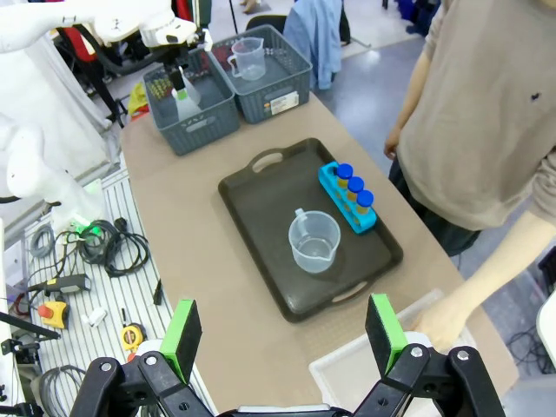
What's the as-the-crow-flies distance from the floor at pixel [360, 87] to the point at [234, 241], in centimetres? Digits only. 194.7
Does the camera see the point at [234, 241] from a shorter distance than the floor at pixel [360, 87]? Yes
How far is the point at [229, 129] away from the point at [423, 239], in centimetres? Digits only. 58.5
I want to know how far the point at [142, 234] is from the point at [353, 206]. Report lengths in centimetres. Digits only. 63.3
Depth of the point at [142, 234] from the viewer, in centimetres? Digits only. 91.1
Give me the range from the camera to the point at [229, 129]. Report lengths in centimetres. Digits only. 86.0
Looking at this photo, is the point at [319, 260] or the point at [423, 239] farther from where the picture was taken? point at [423, 239]
